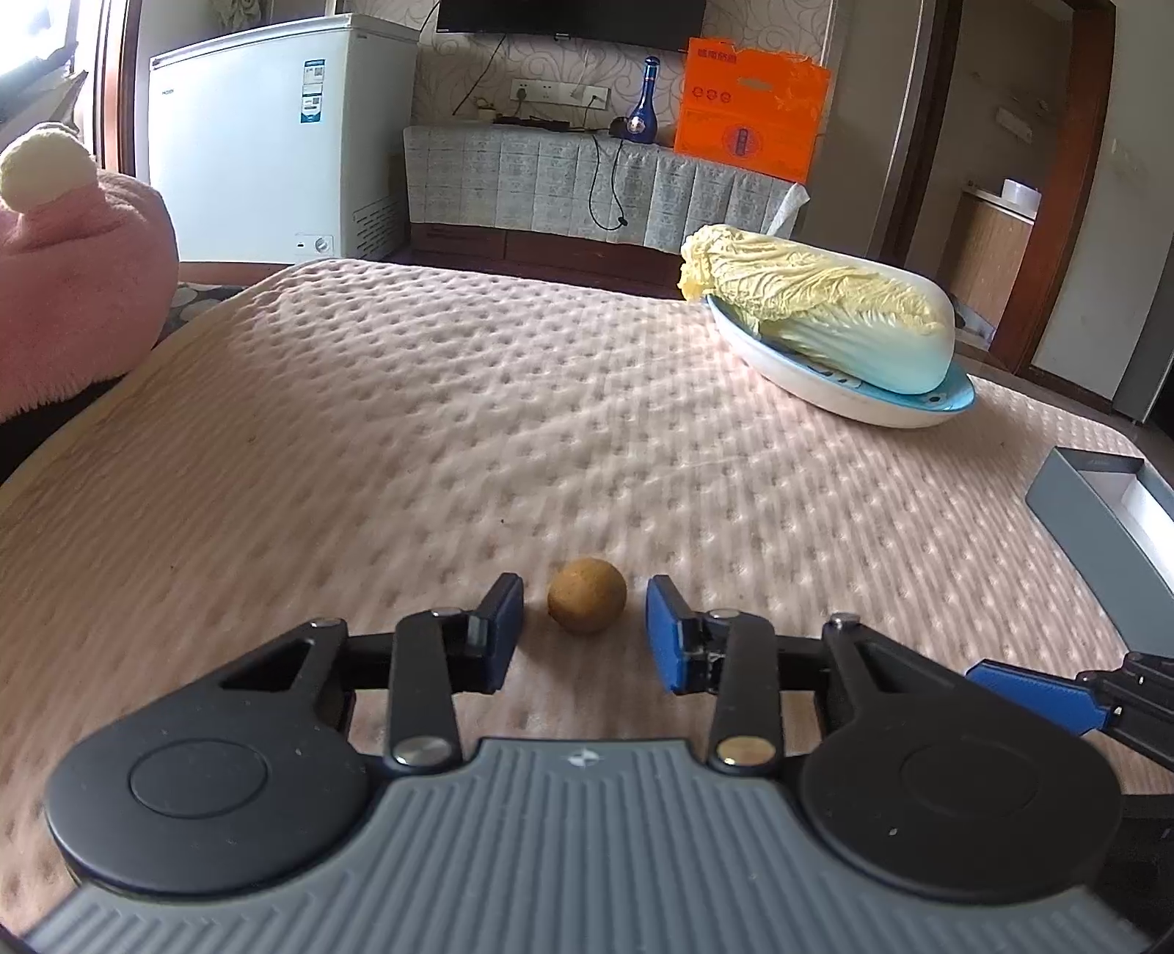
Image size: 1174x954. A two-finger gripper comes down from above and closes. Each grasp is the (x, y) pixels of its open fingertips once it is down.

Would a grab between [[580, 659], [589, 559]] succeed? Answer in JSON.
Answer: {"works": true}

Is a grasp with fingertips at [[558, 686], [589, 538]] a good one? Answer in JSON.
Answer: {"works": true}

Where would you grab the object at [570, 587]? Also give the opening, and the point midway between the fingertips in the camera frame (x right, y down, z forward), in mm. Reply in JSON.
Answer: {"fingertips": [[587, 688], [588, 539]], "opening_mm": 60, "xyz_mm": [1, 46, 168]}

